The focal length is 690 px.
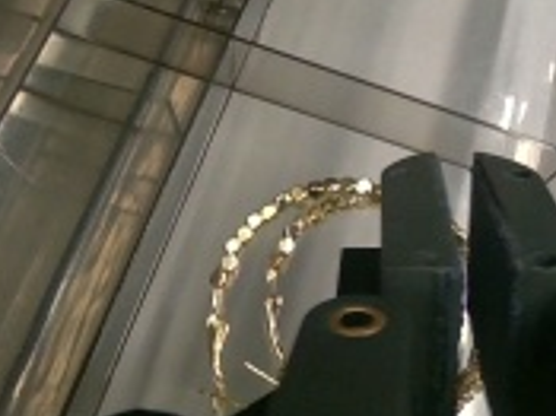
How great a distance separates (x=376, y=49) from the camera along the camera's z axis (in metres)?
0.178

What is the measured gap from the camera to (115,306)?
0.157m

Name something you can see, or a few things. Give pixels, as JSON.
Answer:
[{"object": "gold chain", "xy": [246, 236]}]

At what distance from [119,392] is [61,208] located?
0.043 metres

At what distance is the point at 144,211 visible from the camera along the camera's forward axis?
16.4 centimetres

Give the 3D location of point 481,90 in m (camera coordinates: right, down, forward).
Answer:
(0.053, -0.031, 0.174)

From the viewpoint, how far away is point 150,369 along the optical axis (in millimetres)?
153

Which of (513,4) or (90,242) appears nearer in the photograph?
(90,242)

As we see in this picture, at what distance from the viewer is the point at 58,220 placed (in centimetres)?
16.3

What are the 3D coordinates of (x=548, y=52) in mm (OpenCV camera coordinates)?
(73, -42, 177)

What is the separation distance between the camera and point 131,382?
0.499 ft

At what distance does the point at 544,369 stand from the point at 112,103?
0.415 ft

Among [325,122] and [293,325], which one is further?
[325,122]

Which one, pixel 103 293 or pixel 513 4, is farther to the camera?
pixel 513 4

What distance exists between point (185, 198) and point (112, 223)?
0.055ft

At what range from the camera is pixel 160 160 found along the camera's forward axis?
168mm

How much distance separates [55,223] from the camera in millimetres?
163

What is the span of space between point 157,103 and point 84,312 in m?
0.051
